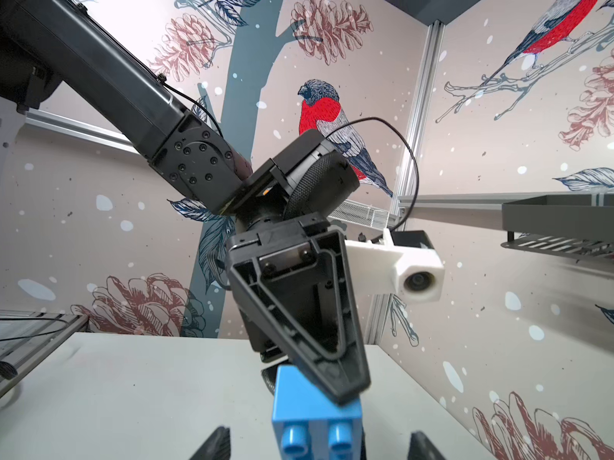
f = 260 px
[request] Depth to the spot at (251, 105), please.
A) 46 cm B) 68 cm
[reply] B)
[request] Identify the one closer to the camera: the spot at (573, 319) or the spot at (304, 166).
A) the spot at (304, 166) B) the spot at (573, 319)
[reply] A)
[request] Quick one: depth of the spot at (316, 61)?
A) 137 cm B) 260 cm C) 492 cm D) 72 cm
[reply] D)
[request] What distance is the spot at (375, 27) from the camera at?
A) 46 cm B) 77 cm
[reply] B)
[request] Would you say the spot at (546, 347) or the spot at (399, 54) is farther from the camera?
A) the spot at (399, 54) B) the spot at (546, 347)
[reply] A)
